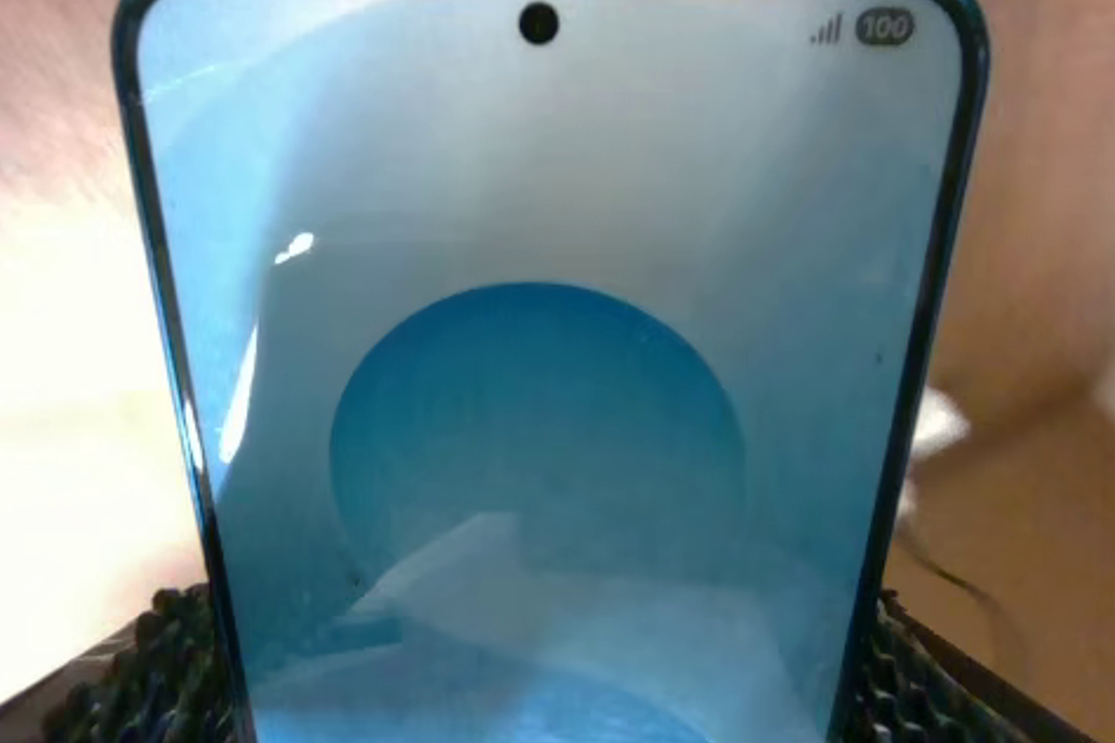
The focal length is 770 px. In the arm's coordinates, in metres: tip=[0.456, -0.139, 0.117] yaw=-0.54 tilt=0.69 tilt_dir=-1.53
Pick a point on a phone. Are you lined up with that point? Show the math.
Phone: pixel (549, 186)
Going straight down, the gripper lands at: (547, 633)
Error right in the picture ≈ 0.013 m
Error up in the picture ≈ 0.046 m
Picture right, in the arm's axes = (cos(yaw), sin(yaw)) = (cos(-0.54), sin(-0.54)) = (0.858, -0.514)
Picture up, in the arm's axes = (-sin(yaw), cos(yaw)) = (0.514, 0.858)
Move = error right * picture right + error up * picture up = 0.013 * (0.858, -0.514) + 0.046 * (0.514, 0.858) = (0.035, 0.033) m
New position = tip + move = (0.456, -0.139) + (0.035, 0.033) = (0.491, -0.106) m
Length of the move = sqrt(0.035^2 + 0.033^2) = 0.048 m
Lined up (within 0.02 m)? 0.048 >= 0.02, so no
